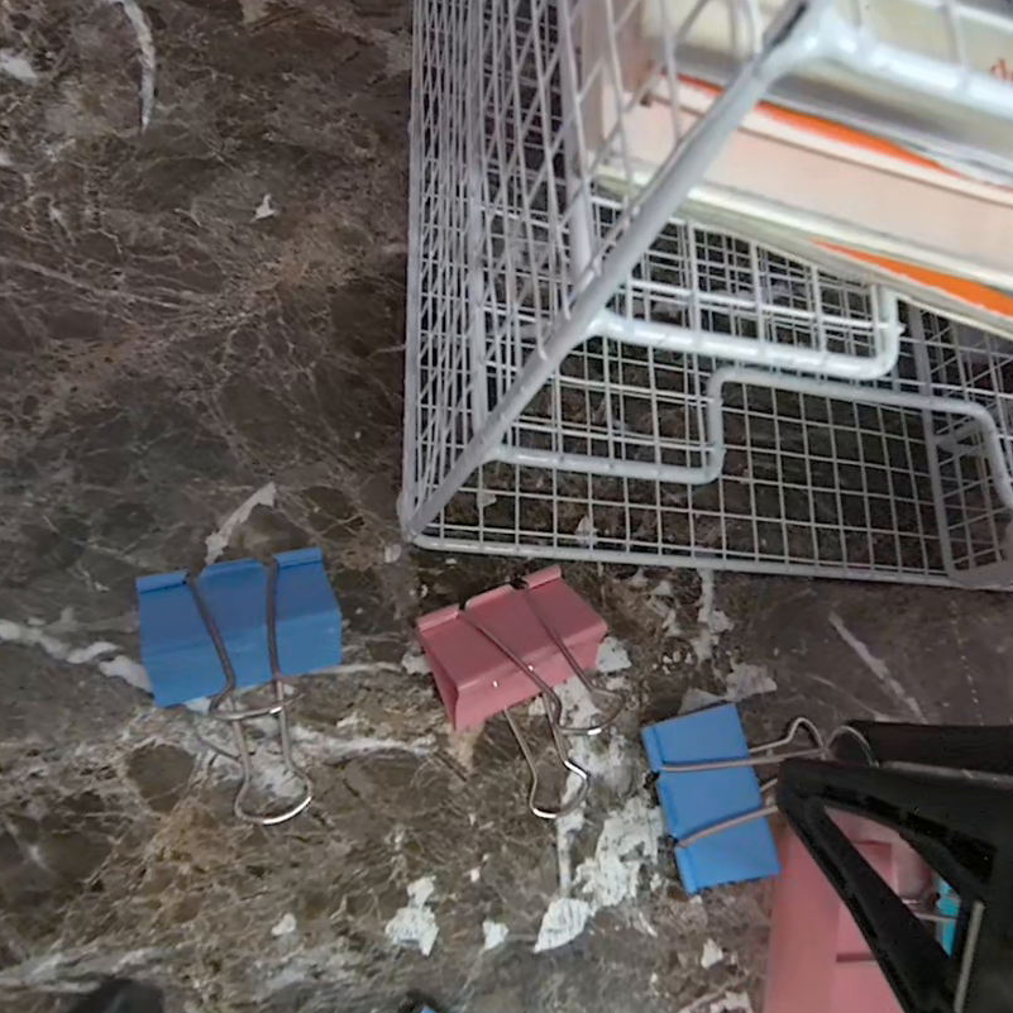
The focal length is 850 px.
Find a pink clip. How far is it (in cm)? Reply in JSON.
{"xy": [507, 643], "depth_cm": 25.0}
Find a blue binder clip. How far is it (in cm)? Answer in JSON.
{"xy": [237, 626], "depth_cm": 22.4}
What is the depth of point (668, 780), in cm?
27.6
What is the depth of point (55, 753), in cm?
22.2
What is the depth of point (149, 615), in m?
0.23
